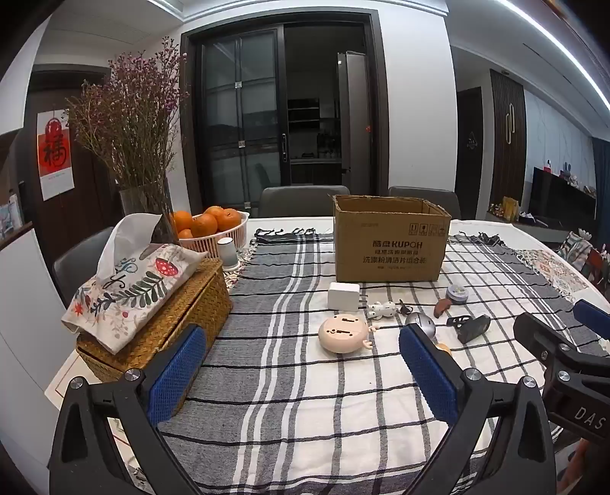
<question>Depth reading at the spot at 440,363 in cm? Just the number.</question>
<answer>7.1</answer>
<question>Depth reading at the spot at 333,289 in cm? Just the number.</question>
<answer>39.0</answer>
<question>Depth reading at the spot at 179,177 in cm? Just the number.</question>
<answer>165.3</answer>
